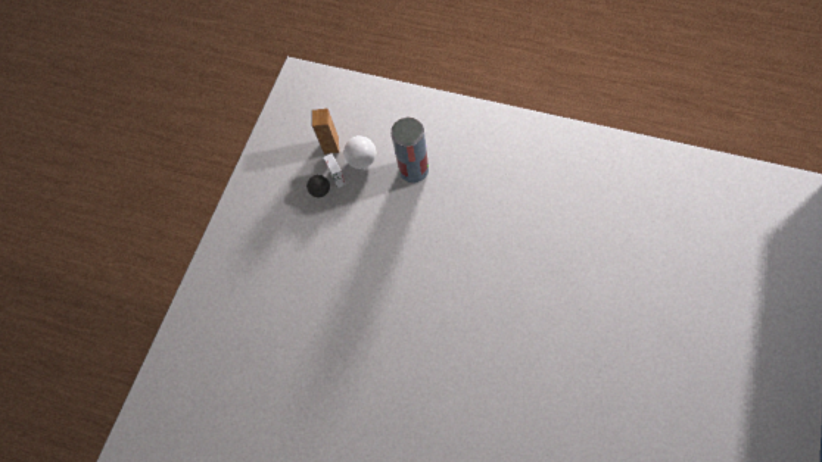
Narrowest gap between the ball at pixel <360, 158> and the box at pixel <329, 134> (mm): 18 mm
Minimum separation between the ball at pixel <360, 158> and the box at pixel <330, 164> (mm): 17 mm
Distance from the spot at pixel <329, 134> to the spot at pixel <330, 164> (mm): 52 mm
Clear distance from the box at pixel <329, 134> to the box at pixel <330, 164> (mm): 29 mm
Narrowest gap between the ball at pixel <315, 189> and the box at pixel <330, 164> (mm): 9 mm
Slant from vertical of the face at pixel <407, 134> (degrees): 88 deg
